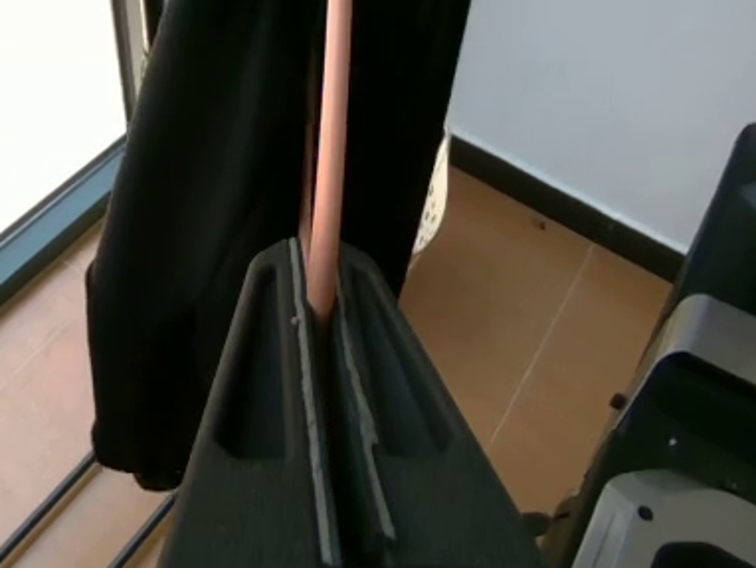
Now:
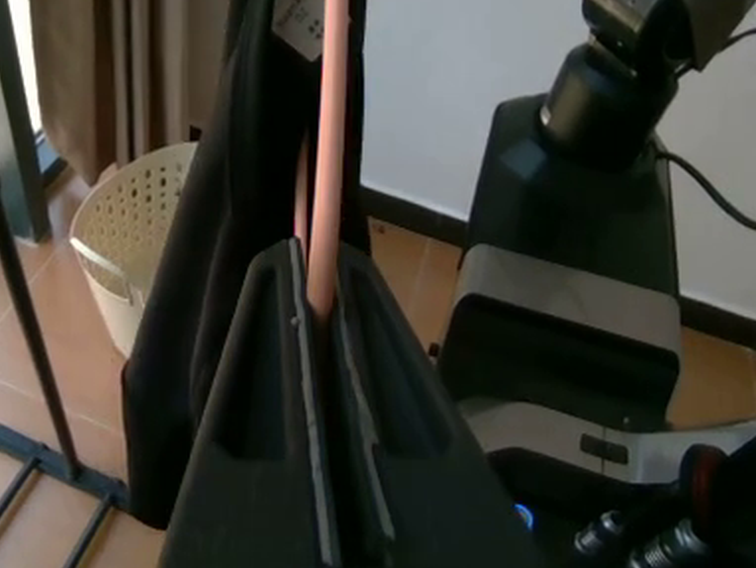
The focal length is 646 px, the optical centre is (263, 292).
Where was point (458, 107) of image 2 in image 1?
[663, 105]
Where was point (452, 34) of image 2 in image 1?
[677, 21]
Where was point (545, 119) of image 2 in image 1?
out of view
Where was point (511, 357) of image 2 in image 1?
[716, 433]
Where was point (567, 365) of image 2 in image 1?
out of view
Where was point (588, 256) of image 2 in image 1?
out of view
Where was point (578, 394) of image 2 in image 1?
out of view
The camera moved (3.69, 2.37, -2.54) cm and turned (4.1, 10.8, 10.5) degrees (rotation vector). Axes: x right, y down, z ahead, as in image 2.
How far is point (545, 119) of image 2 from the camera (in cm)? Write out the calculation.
Same point in image 1: out of view, so can't triangulate
Depth by eye ≈ 55.6 cm
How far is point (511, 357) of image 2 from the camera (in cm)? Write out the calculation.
Same point in image 1: (716, 433)
Lens distortion: too large to triangulate
Depth by eye ≈ 44.9 cm
